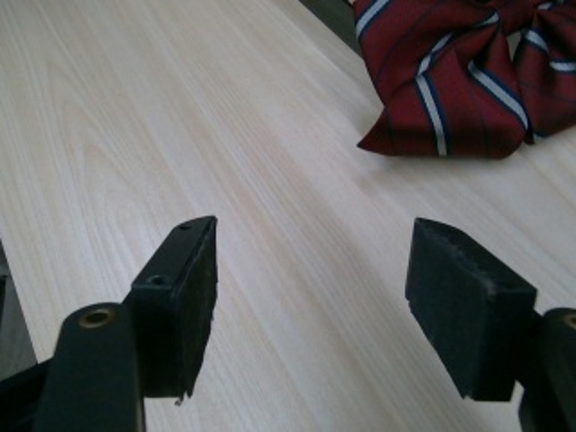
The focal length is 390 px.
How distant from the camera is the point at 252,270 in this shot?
0.188 metres

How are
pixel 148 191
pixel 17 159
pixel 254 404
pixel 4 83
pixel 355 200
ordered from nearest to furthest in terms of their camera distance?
pixel 254 404, pixel 355 200, pixel 148 191, pixel 17 159, pixel 4 83

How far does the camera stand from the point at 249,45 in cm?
23.7

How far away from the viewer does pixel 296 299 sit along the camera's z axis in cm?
18.0

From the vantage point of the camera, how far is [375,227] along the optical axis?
0.186m

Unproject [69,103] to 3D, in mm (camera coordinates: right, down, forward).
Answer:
(-142, -73, 248)

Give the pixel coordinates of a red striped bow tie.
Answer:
[506,71]

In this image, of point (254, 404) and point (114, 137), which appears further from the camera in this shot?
point (114, 137)

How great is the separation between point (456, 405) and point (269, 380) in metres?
0.076

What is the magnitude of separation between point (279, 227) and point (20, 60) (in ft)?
0.769

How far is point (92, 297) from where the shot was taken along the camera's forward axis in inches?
7.78

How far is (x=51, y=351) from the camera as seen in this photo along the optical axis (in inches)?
7.52

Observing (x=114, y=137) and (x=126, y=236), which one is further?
(x=114, y=137)

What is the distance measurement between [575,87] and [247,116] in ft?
0.509

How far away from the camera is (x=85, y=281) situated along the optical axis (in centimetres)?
20.1

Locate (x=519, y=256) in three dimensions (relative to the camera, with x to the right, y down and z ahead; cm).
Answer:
(9.9, 1.7, 17.1)

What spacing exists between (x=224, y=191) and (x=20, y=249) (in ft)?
0.402

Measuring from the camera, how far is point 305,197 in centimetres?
19.7
